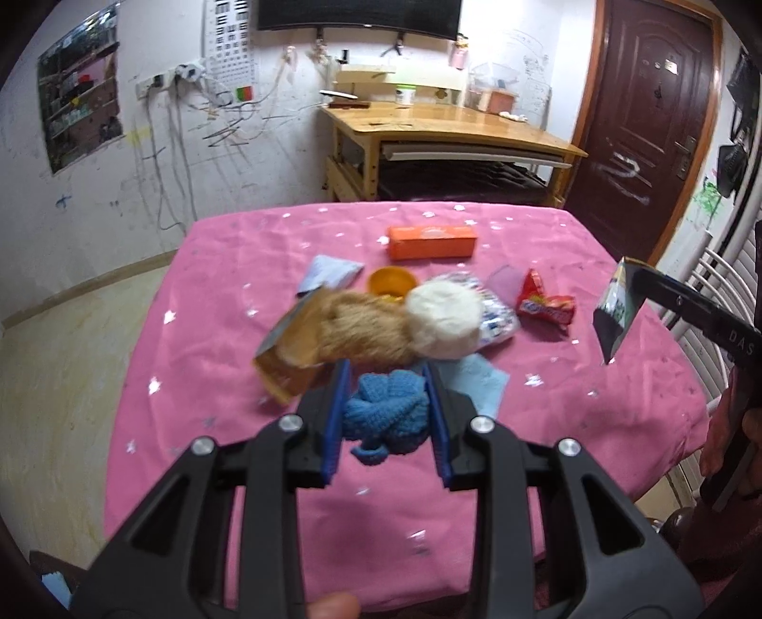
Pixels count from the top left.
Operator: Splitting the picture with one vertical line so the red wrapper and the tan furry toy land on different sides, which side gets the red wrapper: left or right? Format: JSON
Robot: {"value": "right"}
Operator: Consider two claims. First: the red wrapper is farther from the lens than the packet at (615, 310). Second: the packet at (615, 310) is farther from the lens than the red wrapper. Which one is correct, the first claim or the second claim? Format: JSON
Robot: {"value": "the first claim"}
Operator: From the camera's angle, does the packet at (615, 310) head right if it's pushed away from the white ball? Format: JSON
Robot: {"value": "yes"}
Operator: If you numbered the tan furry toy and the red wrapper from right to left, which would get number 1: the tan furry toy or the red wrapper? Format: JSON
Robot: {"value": "the red wrapper"}
